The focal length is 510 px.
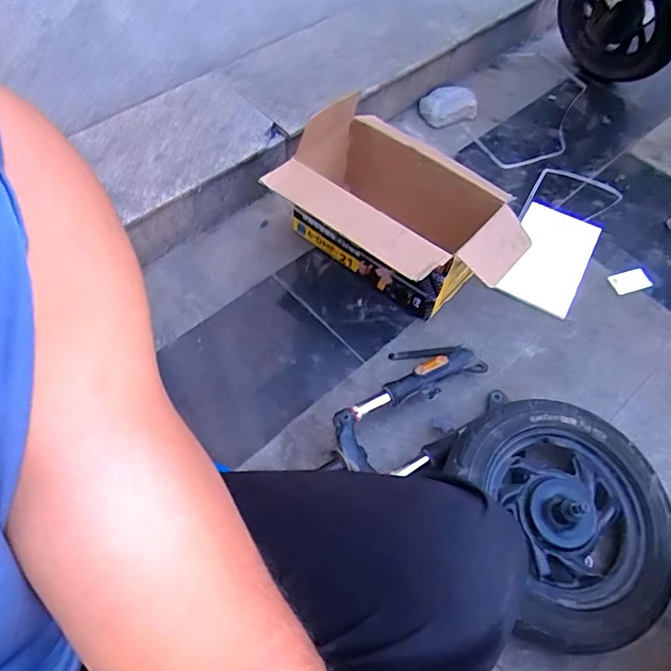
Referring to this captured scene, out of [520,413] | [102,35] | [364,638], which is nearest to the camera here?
[364,638]

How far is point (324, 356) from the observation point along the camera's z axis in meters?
1.022

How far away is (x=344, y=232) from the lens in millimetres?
901

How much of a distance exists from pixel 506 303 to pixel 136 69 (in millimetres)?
1079

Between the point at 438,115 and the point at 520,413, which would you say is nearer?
the point at 520,413

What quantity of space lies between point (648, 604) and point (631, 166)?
125.0cm

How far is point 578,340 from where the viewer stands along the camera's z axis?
1.088 m

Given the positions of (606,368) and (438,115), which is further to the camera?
(438,115)

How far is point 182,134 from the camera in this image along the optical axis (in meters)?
1.111

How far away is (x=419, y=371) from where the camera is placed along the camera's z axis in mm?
950

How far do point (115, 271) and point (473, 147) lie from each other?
134.3 centimetres

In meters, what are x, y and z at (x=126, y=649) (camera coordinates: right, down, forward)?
(-0.082, 0.122, 0.196)

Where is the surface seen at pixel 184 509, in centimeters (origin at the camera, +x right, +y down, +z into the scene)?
(-6.4, 7.4, 21.3)

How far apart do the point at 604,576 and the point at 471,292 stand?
59.0 centimetres

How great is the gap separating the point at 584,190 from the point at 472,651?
1298mm

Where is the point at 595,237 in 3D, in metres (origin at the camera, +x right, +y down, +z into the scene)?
(0.640, -0.241, 1.251)

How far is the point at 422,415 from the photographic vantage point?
0.962m

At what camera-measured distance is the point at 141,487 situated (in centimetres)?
19.9

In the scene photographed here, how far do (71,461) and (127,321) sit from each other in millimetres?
60

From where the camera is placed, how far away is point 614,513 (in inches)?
33.36

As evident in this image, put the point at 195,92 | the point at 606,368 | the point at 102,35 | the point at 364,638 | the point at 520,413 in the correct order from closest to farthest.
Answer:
the point at 364,638, the point at 520,413, the point at 606,368, the point at 195,92, the point at 102,35

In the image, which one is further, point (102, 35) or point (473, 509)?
point (102, 35)

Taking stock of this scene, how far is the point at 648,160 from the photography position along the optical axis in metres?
1.517
